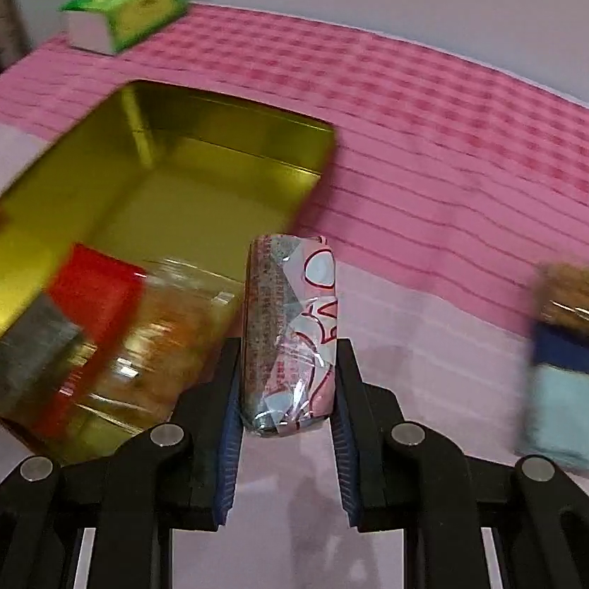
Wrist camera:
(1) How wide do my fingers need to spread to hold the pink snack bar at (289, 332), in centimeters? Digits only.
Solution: 2.2
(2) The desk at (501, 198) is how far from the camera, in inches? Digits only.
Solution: 10.9
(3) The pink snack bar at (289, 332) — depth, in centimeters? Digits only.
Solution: 9.8
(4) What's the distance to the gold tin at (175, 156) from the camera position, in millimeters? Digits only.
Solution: 308
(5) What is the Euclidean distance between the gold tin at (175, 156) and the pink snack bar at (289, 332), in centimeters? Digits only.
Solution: 23.9
